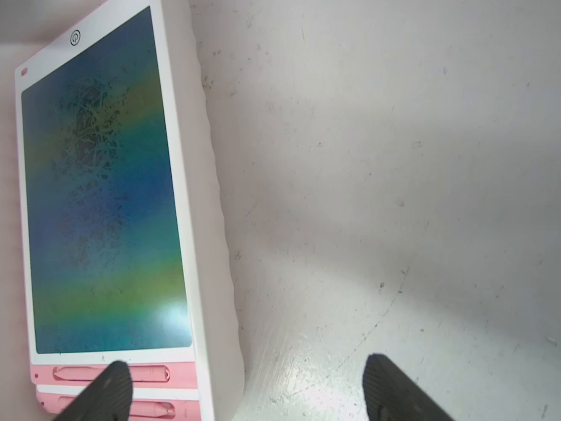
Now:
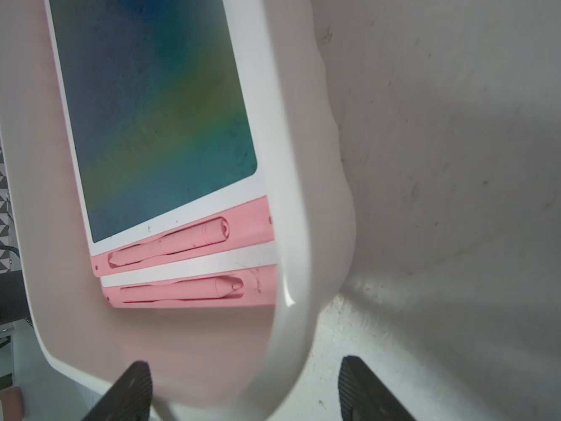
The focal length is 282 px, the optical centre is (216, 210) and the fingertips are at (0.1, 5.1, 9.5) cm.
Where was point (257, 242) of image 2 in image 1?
[187, 387]
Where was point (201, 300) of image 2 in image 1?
[143, 417]
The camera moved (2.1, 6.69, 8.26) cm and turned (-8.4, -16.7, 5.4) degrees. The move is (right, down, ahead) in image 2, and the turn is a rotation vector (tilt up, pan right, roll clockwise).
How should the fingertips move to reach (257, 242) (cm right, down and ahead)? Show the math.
Match in image 1: (187, 387)
Lens distortion: small, but non-square pixels can throw off triangulation
Depth ~ 10.2 cm
Right of the camera = (x - centre x) * depth / focal length = (257 - 216) * 10.2 / 282 = 1.5 cm
Down from the camera = (y - centre y) * depth / focal length = (242 - 210) * 10.2 / 282 = 1.2 cm
Offset = (right, down, depth) - fingertips = (1.5, 1.2, 10.2) - (0.1, 5.1, 9.5) = (1.4, -3.9, 0.7) cm
Between the fingers? no
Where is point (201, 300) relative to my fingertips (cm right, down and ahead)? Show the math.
Match in image 1: (143, 417)
Lens distortion: small, but non-square pixels can throw off triangulation
Depth ~ 12.2 cm
Right of the camera ~ -0.7 cm
Down from the camera ~ 3.7 cm
Offset = (right, down, depth) - fingertips = (-0.7, 3.7, 12.2) - (0.1, 5.1, 9.5) = (-0.8, -1.4, 2.7) cm
Between the fingers? no
